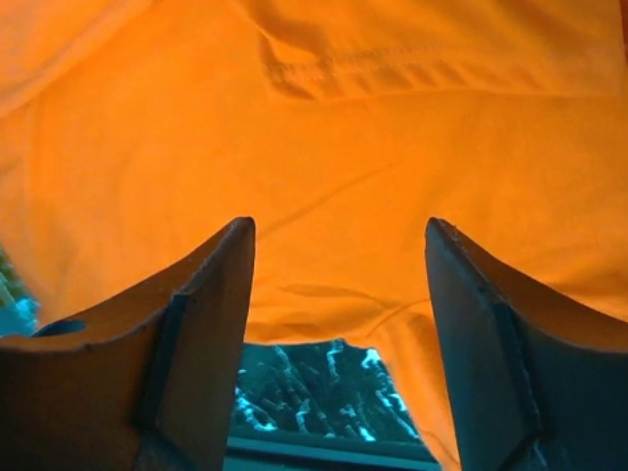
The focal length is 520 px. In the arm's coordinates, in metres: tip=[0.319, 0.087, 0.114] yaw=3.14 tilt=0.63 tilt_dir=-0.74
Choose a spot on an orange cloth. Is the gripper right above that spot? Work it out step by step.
Orange cloth: at (343, 40)
Going straight down, the gripper lands at: (447, 116)
Offset right in the image: about -0.047 m
Offset up in the image: about 0.030 m
Image right, in the arm's axes = (cos(yaw), sin(yaw)) = (cos(3.14), sin(3.14)) = (-1.000, 0.002)
Image up, in the arm's axes = (-sin(yaw), cos(yaw)) = (-0.002, -1.000)
Move = offset right * image right + offset up * image up = -0.047 * (-1.000, 0.002) + 0.030 * (-0.002, -1.000) = (0.047, -0.030) m
Goal = tip + move = (0.319, 0.087) + (0.047, -0.030) = (0.366, 0.057) m
Length of the move = sqrt(0.047^2 + (-0.030)^2) = 0.056 m
Lined up (within 0.02 m)? 0.056 >= 0.02, so no
